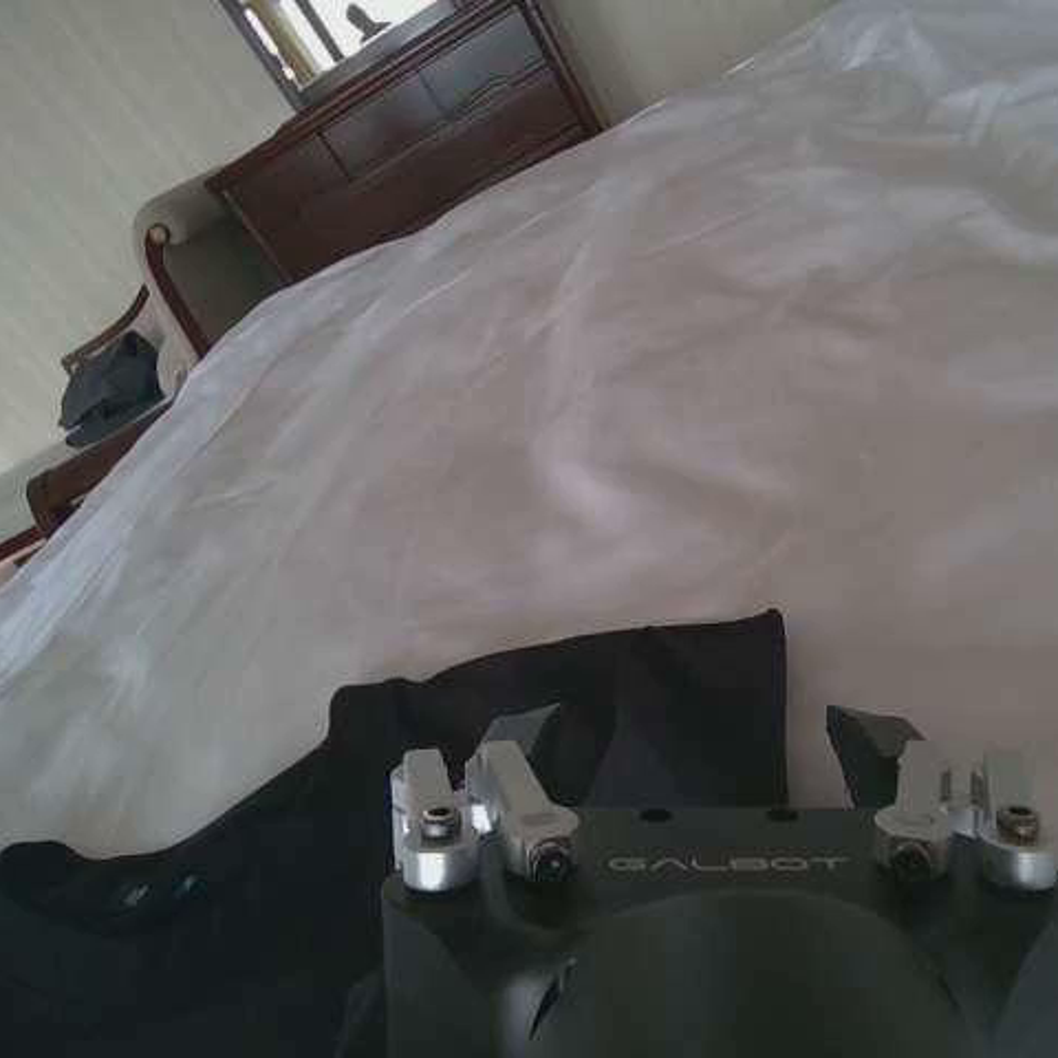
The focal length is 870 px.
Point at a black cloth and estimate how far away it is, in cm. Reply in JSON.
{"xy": [115, 384], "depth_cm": 288.1}
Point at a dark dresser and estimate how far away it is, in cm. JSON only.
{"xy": [477, 98], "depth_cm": 251.8}
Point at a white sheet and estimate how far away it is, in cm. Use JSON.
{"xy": [942, 336], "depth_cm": 35.4}
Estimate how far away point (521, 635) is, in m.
0.34
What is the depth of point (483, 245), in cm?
90.3
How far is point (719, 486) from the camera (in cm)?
34.8
